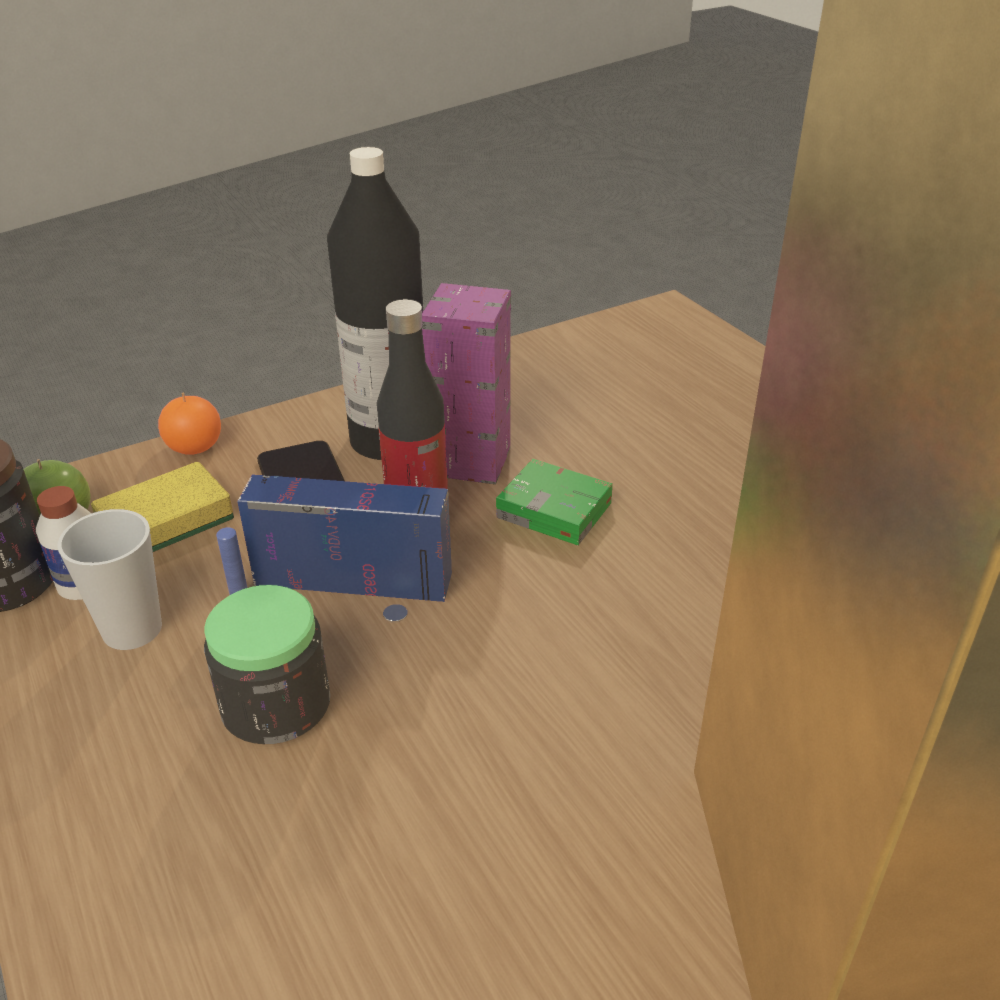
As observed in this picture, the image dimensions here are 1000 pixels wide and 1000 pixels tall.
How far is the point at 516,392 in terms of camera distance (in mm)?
1208

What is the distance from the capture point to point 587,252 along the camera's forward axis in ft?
11.652

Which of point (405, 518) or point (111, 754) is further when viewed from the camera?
point (405, 518)

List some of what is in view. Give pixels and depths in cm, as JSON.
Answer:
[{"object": "cylinder", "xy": [231, 560], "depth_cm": 89.4}]

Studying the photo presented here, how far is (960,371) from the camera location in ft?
1.140

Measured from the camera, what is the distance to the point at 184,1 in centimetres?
378.8

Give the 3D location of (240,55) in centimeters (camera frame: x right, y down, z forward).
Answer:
(-100.3, -171.8, 402.6)

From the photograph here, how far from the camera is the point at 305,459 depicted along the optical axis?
108.9cm

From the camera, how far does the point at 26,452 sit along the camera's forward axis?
8.587 ft

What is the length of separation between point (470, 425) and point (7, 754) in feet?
1.627

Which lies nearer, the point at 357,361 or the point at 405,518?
the point at 405,518

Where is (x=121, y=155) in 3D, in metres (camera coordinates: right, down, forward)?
(-1.411, -1.285, 3.884)

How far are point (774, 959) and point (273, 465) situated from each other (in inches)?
27.30

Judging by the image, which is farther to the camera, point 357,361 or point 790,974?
point 357,361

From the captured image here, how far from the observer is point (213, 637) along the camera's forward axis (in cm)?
75.9

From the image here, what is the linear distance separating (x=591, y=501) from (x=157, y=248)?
9.911ft

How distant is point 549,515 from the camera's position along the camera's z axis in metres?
0.984

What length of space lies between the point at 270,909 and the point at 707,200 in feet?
11.932
